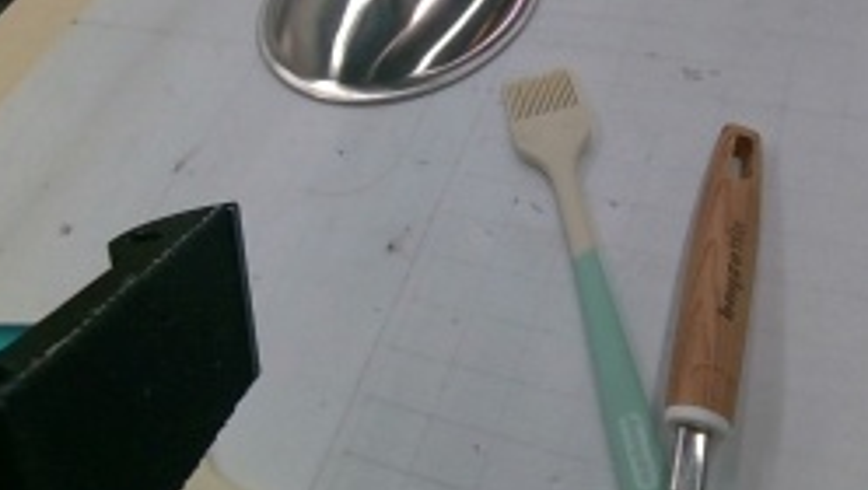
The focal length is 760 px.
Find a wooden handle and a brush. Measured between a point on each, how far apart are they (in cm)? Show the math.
Wooden handle: pixel (712, 327), depth ≈ 23.7 cm
Brush: pixel (547, 110), depth ≈ 32.1 cm
Gap in the image plane ≈ 9.2 cm
Depth gap = 32.1 − 23.7 = 8.4 cm
Straight-line distance = √(gap in the image plane² + depth gap²) = √(9.2² + 8.4²) = 12.5 cm
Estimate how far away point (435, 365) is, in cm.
27.0
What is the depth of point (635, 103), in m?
0.324
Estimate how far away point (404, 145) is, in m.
0.330
